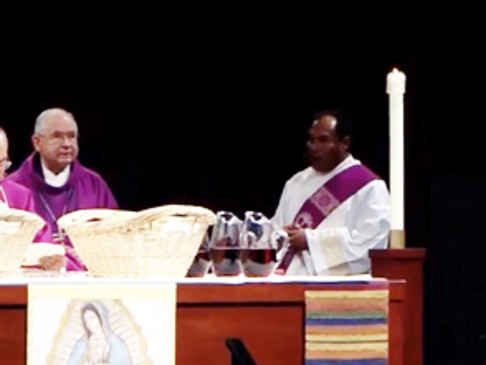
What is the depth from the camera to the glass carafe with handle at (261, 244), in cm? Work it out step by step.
Edges: (260, 212), (260, 276)
True size across the line of sight ≈ 21.5 cm
Size in pixels = 276 - 212 = 64 px
Focal length ≈ 5100 px
Distance from the camera = focal length · true size / size in pixels = 5100 · 21.5 / 64 = 1713.3 cm
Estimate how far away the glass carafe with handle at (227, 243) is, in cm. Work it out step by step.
Edges: (226, 211), (225, 276)
True size across the line of sight ≈ 21.7 cm
Size in pixels = √((226 - 225)² + (276 - 211)²) = 65 px
Distance from the camera = focal length · true size / size in pixels = 5100 · 21.7 / 65 = 1702.6 cm
